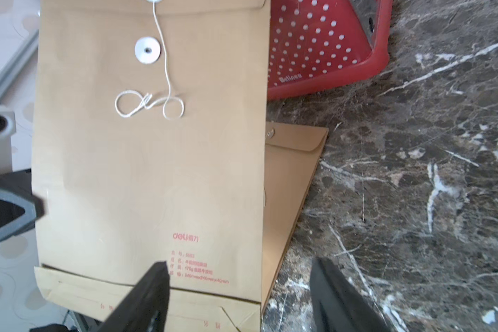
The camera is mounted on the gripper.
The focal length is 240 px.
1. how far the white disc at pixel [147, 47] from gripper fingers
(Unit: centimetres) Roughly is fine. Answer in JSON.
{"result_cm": 18}
